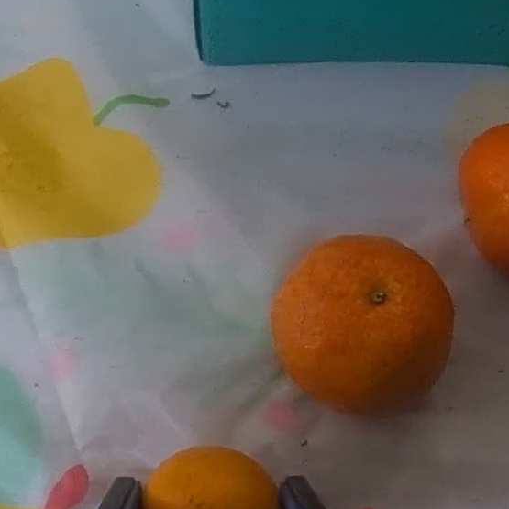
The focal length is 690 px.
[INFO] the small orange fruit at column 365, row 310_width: 4.4 centimetres
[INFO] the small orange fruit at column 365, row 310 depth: 15.1 centimetres
